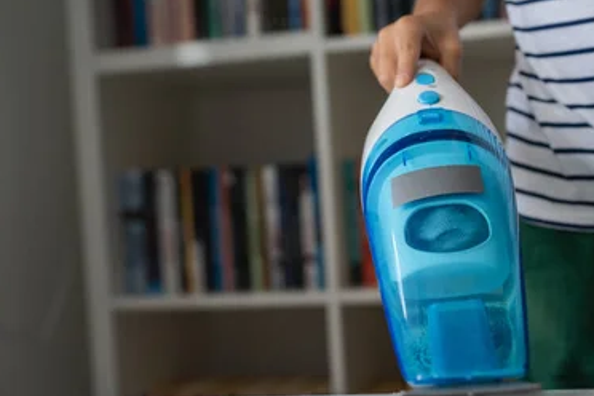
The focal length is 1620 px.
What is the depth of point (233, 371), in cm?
286.3
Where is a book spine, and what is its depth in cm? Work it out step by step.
Location: (168, 230)
Edge pixels: (165, 170), (171, 293)
Apparent size = sqrt((171 - 165)^2 + (293 - 170)^2) = 123 px
Actual size ≈ 19.4 cm
Distance from the camera = focal length * actual size / apparent size = 1620 * 19.4 / 123 = 255.5 cm
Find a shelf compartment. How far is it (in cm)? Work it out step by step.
Location: (205, 53)
Edge pixels: (96, 64), (313, 43)
Apparent size = sqrt((313 - 96)^2 + (64 - 43)^2) = 218 px
Actual size ≈ 32.9 cm
Distance from the camera = focal length * actual size / apparent size = 1620 * 32.9 / 218 = 244.5 cm
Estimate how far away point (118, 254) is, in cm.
254.7
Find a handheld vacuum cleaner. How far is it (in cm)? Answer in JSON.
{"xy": [446, 249], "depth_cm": 130.6}
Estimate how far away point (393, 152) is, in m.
1.336
